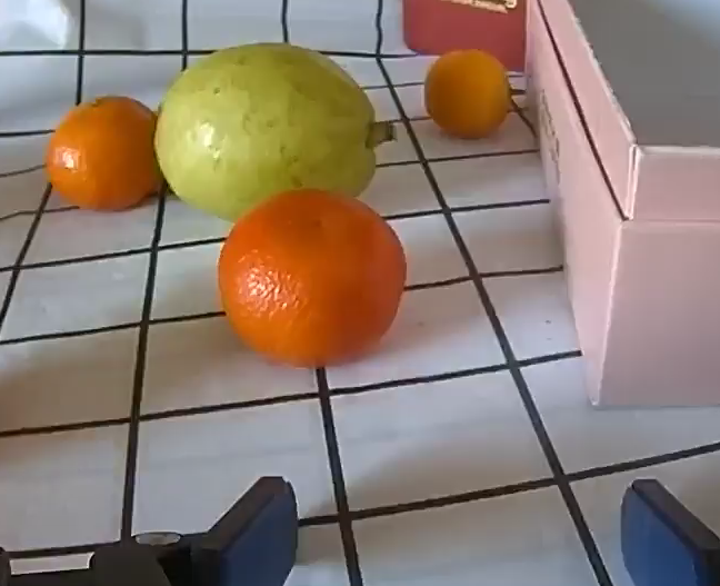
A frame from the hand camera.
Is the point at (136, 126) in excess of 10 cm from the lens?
Yes
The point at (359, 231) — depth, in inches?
Roughly 7.7 in
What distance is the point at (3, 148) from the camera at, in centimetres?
Roughly 34.0 cm
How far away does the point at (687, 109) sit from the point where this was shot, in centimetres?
Roughly 31.6 cm
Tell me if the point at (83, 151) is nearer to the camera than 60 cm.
Yes
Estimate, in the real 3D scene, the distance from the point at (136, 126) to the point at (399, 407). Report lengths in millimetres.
Roughly 140 mm
